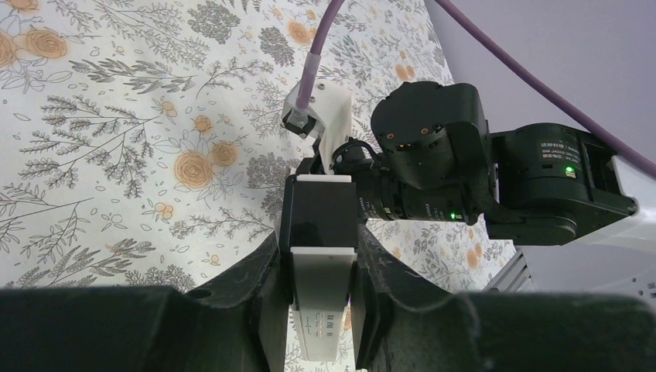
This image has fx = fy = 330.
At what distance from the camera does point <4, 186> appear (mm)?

244mm.

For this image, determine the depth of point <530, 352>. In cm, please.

3.0cm.

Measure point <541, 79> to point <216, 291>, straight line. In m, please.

0.881m.

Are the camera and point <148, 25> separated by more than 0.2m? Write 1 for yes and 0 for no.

1

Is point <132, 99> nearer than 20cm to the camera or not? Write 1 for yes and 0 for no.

0

